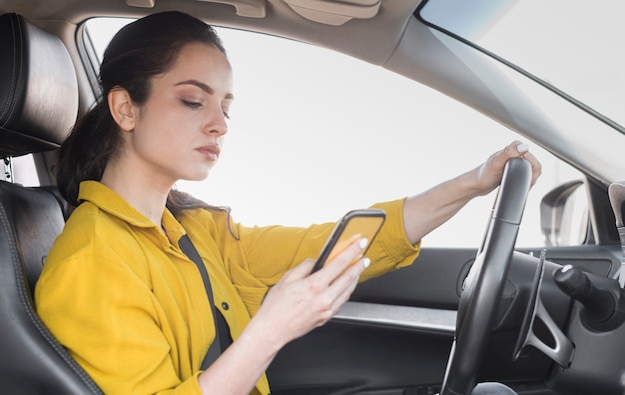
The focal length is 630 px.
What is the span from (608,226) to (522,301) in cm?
75

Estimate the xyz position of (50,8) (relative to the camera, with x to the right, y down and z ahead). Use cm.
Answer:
(-74, -53, 177)

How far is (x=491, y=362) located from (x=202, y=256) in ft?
2.19

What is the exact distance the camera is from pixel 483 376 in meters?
1.37

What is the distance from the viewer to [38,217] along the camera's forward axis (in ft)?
4.10

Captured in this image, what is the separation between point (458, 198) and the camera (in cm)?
134

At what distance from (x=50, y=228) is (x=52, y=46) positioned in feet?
1.25

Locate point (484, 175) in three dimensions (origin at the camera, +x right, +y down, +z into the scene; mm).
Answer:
(348, -44, 1266)

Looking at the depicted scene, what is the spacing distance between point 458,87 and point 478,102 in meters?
0.07

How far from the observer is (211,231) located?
1524mm

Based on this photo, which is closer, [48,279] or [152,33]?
[48,279]

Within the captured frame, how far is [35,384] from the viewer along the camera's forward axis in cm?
95

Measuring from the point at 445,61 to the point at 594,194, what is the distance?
540mm

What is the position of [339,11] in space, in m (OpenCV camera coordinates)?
(0.07, -0.46, 1.57)

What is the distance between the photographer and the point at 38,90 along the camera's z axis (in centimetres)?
124

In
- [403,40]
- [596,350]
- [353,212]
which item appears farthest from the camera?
[403,40]

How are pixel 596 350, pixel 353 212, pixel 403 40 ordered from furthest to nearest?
pixel 403 40, pixel 596 350, pixel 353 212

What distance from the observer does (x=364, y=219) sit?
0.94 metres

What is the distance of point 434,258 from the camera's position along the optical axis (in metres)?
1.96

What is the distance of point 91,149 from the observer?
1315 mm

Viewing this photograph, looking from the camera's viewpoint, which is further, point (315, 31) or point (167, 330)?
point (315, 31)

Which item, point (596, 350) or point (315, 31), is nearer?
point (596, 350)

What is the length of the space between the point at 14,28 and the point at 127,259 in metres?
0.54
